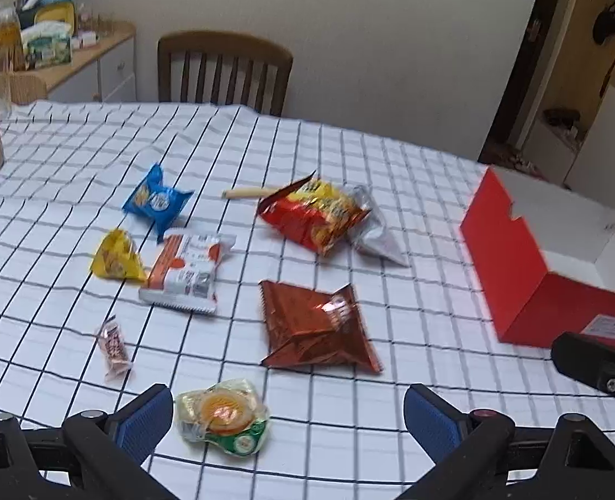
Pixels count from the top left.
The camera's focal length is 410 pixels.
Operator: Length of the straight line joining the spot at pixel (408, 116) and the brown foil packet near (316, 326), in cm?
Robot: 127.3 centimetres
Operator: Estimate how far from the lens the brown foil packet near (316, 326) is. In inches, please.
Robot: 13.4 inches
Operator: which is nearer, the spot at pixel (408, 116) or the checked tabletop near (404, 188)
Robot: the checked tabletop near (404, 188)
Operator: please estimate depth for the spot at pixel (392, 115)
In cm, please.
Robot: 142.1 centimetres
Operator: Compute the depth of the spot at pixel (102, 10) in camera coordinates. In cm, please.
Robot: 109.7 centimetres
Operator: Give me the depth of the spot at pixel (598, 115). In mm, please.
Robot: 2104 millimetres
